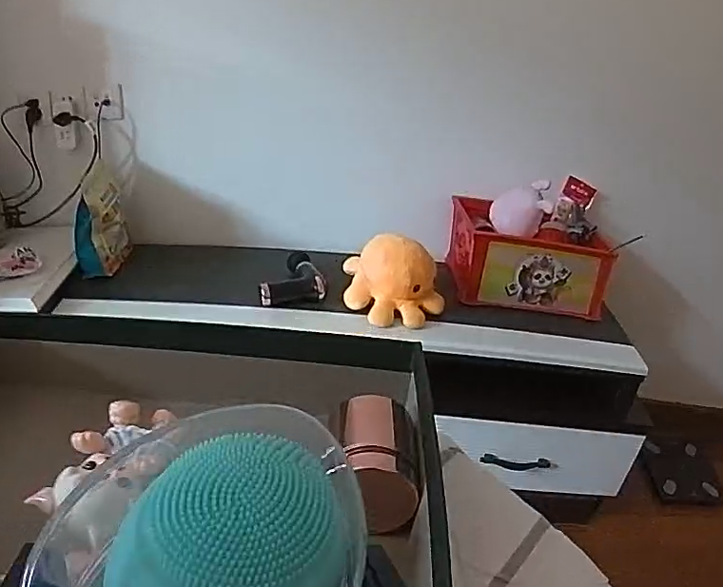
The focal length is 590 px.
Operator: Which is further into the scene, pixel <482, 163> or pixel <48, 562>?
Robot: I think pixel <482, 163>.
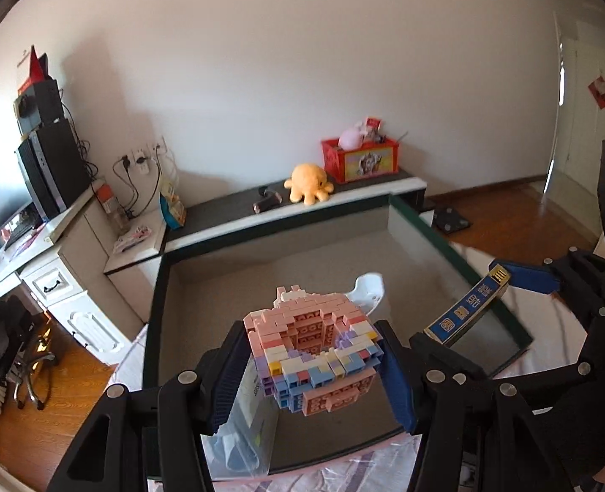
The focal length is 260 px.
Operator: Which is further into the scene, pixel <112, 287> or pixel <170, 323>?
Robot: I think pixel <112, 287>.
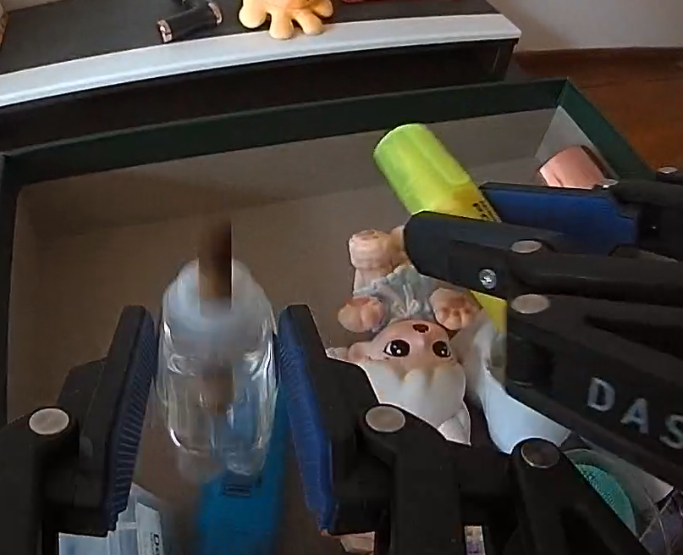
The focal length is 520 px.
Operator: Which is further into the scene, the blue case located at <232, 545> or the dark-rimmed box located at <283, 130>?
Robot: I think the dark-rimmed box.
